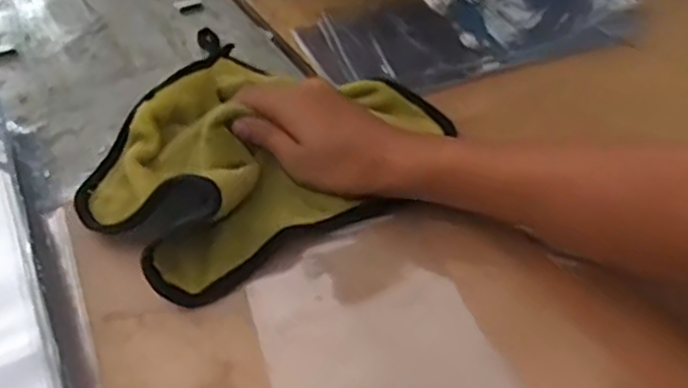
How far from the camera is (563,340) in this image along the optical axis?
36.3cm

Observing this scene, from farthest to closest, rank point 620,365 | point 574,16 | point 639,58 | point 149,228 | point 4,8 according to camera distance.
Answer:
point 4,8 → point 574,16 → point 639,58 → point 149,228 → point 620,365

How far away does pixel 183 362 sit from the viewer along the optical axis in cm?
36.5

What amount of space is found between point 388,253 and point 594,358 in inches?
5.05

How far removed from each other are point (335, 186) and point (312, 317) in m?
0.091

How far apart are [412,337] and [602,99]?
0.324 meters

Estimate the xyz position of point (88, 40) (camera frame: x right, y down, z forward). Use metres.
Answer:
(-0.250, -0.151, 0.665)

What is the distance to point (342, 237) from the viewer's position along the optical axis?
1.397 feet

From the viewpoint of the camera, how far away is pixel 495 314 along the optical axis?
375mm

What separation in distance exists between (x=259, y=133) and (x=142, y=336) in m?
0.152

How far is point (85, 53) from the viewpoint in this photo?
2.123 ft

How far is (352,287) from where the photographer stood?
397mm

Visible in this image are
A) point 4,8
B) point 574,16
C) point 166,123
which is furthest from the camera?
point 4,8

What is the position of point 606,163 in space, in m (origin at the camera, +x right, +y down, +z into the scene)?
(0.135, -0.016, 0.349)

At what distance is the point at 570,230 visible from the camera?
372mm

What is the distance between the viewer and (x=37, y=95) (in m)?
0.595

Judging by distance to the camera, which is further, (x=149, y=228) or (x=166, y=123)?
(x=166, y=123)

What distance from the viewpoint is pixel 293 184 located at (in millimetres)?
451

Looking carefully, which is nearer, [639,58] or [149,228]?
[149,228]

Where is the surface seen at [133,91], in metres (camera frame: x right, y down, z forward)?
(-0.185, -0.089, 0.596)

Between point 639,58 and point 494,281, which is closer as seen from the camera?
point 494,281

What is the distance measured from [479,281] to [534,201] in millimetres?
56

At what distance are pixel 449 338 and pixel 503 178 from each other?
94 mm
